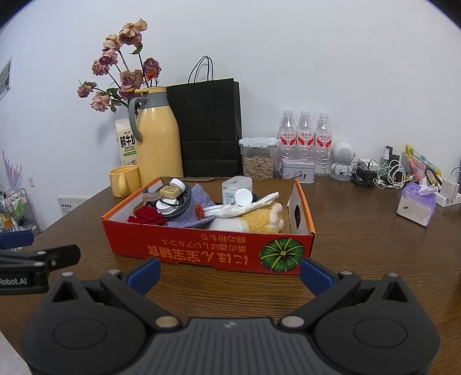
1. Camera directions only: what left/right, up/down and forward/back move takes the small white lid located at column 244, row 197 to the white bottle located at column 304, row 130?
228 mm to the right; 243 mm up; 332 mm forward
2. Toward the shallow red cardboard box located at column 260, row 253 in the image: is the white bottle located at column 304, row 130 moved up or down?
down
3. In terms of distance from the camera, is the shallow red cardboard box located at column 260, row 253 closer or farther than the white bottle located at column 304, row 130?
closer
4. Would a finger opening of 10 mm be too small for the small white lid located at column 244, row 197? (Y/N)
Y
